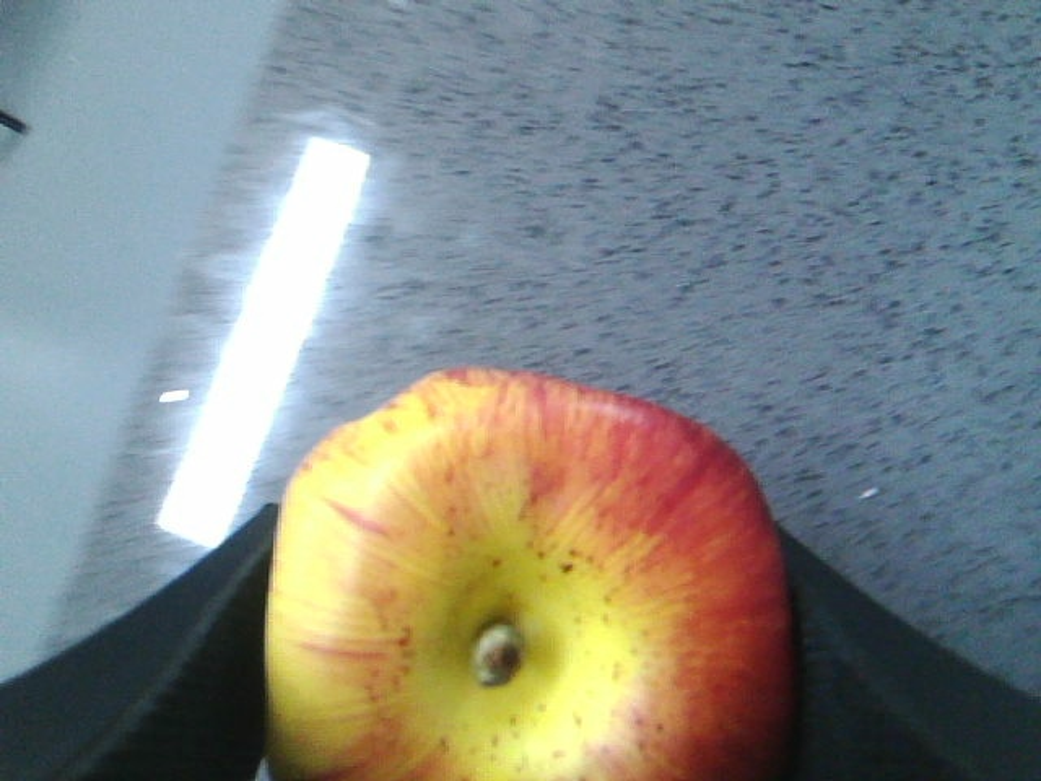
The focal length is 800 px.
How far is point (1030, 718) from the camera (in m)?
0.07
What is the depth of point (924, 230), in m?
0.21
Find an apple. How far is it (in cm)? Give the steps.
Position in the image: (529, 584)
Edge pixels: (272, 574), (783, 574)
Apparent size = 783 - 272 = 511 px
Actual size ≈ 6.1 cm
Depth = focal length * actual size / apparent size = 800 * 6.1 / 511 = 9.5 cm
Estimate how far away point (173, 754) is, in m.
0.07
